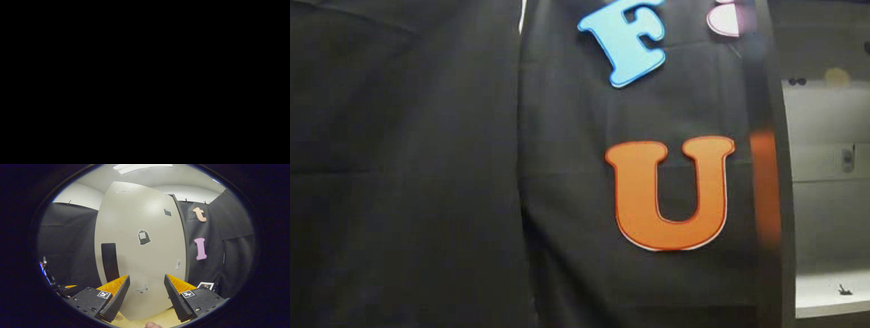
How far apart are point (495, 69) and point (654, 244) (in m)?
0.637

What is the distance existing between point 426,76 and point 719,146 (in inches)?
27.47

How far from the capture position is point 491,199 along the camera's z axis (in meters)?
0.844

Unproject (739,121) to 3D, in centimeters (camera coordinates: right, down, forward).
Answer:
(36.6, -12.1, 77.8)

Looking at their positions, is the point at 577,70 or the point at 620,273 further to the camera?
the point at 577,70

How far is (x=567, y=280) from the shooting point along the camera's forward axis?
873mm

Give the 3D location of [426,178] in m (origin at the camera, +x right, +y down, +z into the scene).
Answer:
(-0.339, 0.023, 0.735)

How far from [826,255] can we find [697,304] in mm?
333

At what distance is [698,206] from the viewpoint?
2.489 feet

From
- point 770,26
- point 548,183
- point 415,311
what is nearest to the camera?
point 770,26

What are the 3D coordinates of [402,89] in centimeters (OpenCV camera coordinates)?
(-39.9, -19.1, 70.8)

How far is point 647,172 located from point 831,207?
42.6cm

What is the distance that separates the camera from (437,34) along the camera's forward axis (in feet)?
2.553

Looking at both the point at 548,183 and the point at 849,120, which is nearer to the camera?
the point at 849,120

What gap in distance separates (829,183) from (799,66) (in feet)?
0.859

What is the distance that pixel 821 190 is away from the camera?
516 mm

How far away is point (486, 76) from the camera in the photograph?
0.884 metres

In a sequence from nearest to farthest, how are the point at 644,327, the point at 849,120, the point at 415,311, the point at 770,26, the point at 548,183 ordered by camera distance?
the point at 770,26 < the point at 849,120 < the point at 415,311 < the point at 644,327 < the point at 548,183

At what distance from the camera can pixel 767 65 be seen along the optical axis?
325 millimetres

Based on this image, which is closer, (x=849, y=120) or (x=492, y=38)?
(x=849, y=120)

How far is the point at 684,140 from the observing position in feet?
2.683

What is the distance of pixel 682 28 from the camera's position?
896 mm

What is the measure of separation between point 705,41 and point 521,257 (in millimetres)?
778
